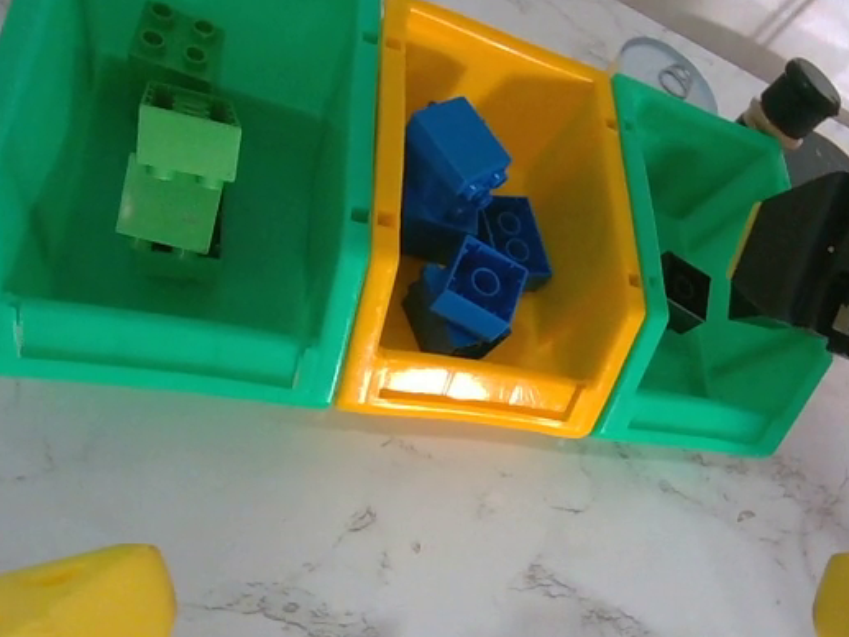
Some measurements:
Operator: Would the gripper, opening to 3 centimetres, be too small for the blue brick located at <458, 163>?
Robot: yes
Operator: Seen in the photo, is the yellow-orange bin located at <546, 105> positioned left or right of the green lego located at <178, 48>?
Robot: right
Operator: Left or right: which way does the blue brick located at <458, 163> travel to reach the green lego located at <178, 48> in this shot?
Robot: left
